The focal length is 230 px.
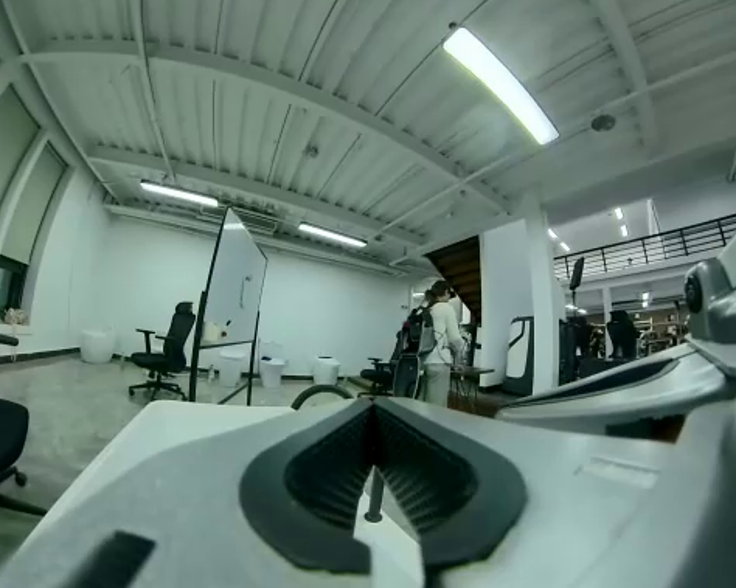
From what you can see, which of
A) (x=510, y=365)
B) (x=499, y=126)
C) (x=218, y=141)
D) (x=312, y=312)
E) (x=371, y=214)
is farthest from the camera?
(x=312, y=312)

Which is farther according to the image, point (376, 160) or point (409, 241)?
point (409, 241)

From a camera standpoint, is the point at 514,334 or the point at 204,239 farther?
the point at 204,239

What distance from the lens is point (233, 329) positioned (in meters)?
1.634

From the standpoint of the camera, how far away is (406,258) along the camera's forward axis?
4.574 metres

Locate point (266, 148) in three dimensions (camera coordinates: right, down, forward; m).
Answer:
(-1.131, -1.619, 2.232)

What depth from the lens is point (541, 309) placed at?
7.239 ft

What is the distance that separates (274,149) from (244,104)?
625mm

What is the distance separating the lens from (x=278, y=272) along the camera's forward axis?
430.2 cm

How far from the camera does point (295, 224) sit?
12.114 feet

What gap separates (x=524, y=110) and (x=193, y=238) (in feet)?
15.642

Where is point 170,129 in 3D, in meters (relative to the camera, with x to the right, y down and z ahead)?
(-2.174, -1.792, 1.781)

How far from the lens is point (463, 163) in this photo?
2228mm

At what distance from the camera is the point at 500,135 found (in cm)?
177.7

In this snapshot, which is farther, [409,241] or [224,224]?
[409,241]

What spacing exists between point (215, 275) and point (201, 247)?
3.206 meters

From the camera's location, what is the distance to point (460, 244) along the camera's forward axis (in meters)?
3.934

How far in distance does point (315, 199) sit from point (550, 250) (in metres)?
3.104

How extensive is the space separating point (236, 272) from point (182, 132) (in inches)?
77.14

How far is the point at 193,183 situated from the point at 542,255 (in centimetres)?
467.7

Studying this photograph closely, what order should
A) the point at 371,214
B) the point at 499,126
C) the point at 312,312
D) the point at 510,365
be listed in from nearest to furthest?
1. the point at 499,126
2. the point at 510,365
3. the point at 371,214
4. the point at 312,312

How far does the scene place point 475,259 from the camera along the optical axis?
3.986 metres

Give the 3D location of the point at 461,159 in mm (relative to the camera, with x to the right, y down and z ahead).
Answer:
(988, -1416, 2163)
